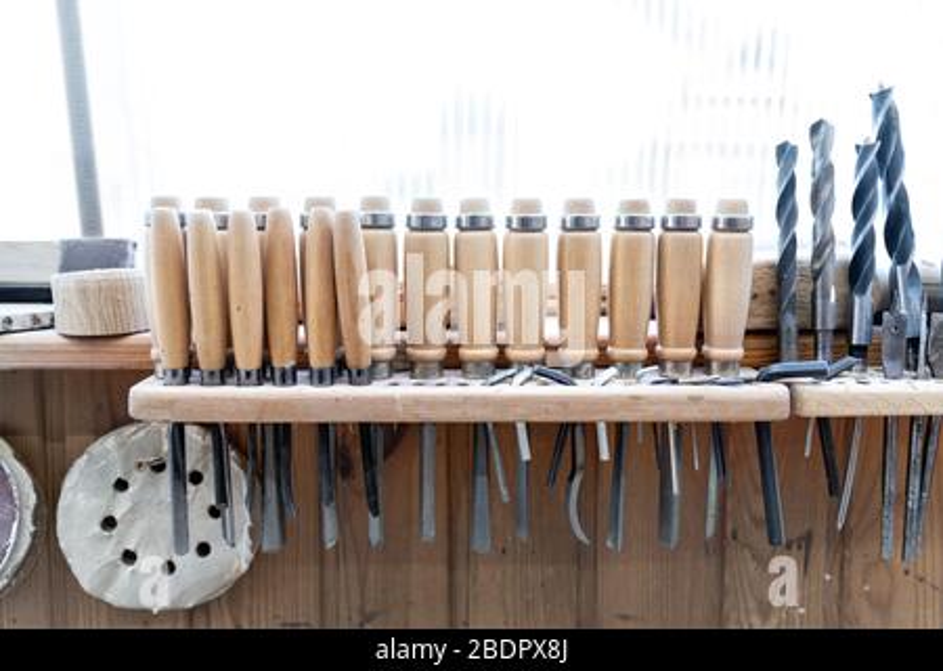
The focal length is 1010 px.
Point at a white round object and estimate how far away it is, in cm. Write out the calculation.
Position in the image: (143, 527)
Edges: (76, 462), (227, 588)
Apparent size = sqrt((227 - 76)^2 + (588 - 462)^2) = 197 px
True size ≈ 13.1 cm
Depth = focal length * true size / apparent size = 1010 * 13.1 / 197 = 67.2 cm
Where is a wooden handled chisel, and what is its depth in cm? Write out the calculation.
Position in the image: (172, 347)
Edges: (164, 208), (181, 552)
Apparent size = sqrt((181 - 164)^2 + (552 - 208)^2) = 344 px
True size ≈ 19.4 cm
Depth = focal length * true size / apparent size = 1010 * 19.4 / 344 = 57.0 cm
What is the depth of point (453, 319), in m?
0.599
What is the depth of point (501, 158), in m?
0.688
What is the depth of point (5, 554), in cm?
67.3
